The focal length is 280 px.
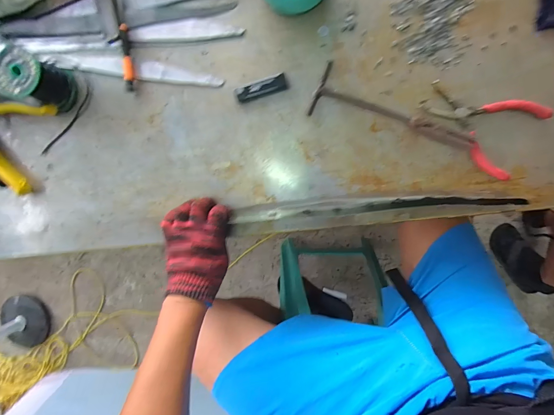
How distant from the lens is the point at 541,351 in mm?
395

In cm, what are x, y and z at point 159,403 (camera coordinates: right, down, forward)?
(-13.2, 21.9, 31.7)

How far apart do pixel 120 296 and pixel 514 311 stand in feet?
4.80

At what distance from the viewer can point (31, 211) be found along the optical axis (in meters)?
0.49

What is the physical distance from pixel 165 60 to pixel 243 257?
92.8cm

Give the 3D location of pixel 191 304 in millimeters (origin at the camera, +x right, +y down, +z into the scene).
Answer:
(-113, 128, 376)

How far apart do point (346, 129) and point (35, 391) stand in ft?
5.79

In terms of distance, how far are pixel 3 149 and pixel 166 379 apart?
1.569ft

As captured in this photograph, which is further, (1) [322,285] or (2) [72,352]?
(2) [72,352]

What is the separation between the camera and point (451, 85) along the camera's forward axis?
0.39 m

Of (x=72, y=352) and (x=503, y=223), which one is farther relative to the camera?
(x=72, y=352)

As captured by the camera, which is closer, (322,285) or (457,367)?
(457,367)

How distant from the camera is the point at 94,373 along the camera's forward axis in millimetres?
1356

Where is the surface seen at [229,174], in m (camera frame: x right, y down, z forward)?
(-0.073, -0.052, 0.439)

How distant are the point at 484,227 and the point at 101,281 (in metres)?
1.66

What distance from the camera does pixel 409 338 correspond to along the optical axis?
1.423 feet

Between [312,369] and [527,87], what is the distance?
0.49 meters

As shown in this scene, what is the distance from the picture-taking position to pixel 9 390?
4.446ft

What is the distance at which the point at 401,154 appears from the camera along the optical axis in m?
0.41

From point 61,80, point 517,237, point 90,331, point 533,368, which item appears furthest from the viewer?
point 90,331

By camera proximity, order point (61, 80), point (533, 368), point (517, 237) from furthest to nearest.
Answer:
point (517, 237) → point (61, 80) → point (533, 368)

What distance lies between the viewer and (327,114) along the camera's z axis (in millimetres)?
411

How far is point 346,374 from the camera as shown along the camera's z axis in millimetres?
430
